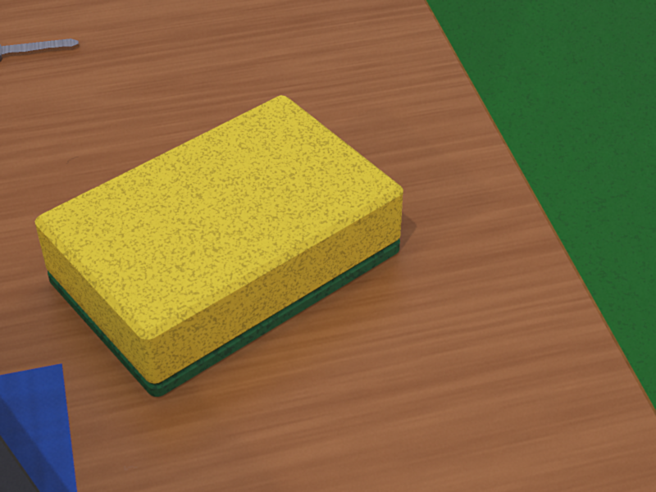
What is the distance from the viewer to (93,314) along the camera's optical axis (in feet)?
1.27

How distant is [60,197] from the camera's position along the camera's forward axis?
444 millimetres

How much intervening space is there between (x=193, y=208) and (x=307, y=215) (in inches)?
1.49

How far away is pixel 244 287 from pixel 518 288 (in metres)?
0.10

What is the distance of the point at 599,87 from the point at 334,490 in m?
1.36

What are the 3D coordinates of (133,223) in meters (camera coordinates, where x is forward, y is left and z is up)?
(0.389, 0.064, 0.007)

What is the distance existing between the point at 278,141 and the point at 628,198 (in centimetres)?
112.9

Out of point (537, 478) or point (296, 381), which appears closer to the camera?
point (537, 478)

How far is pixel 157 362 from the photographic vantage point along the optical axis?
366mm

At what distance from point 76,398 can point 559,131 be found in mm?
1265

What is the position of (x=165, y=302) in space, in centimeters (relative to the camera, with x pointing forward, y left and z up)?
(36.5, 5.0, -1.7)

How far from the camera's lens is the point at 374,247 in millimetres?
409

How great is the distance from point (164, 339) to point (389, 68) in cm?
18.7

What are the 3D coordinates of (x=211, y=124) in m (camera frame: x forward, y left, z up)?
(0.473, 0.046, 0.048)

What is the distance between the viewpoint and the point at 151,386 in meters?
0.37

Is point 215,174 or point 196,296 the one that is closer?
point 196,296

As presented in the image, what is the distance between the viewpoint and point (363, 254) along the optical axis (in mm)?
407

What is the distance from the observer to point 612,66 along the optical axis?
1.67 metres

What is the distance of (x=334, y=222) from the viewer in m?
0.39

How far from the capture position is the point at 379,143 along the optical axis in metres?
0.47
